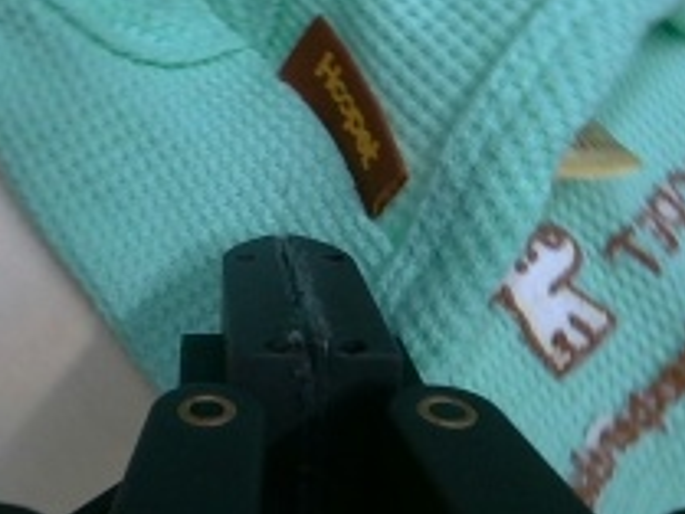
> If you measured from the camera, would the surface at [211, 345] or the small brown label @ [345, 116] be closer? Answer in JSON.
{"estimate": "surface at [211, 345]"}
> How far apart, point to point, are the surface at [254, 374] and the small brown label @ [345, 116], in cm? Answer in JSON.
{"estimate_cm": 6.2}
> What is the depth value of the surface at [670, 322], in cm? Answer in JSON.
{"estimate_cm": 13.4}
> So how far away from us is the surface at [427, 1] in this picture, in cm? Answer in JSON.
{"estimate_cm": 12.5}
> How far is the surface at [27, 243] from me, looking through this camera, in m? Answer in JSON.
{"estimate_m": 0.105}
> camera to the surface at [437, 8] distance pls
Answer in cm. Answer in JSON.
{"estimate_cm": 12.5}
